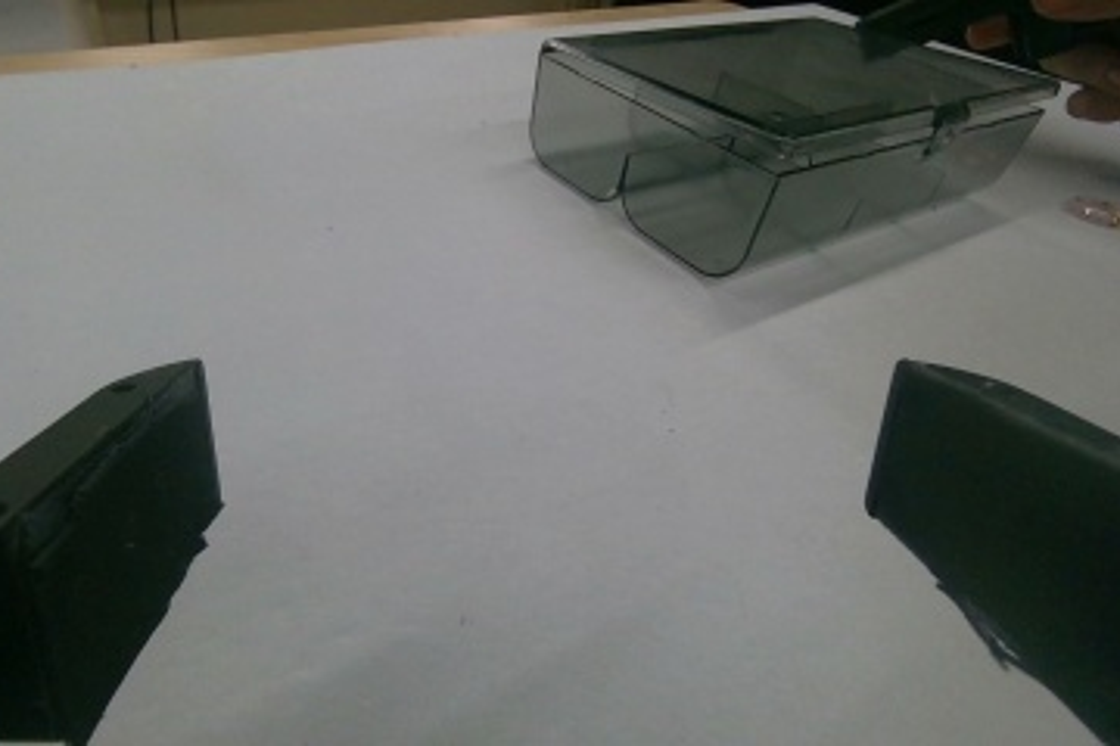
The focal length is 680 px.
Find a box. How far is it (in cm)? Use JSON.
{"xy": [779, 128], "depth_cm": 20.8}
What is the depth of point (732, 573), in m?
0.149
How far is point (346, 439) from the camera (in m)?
0.167
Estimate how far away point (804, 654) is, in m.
0.136
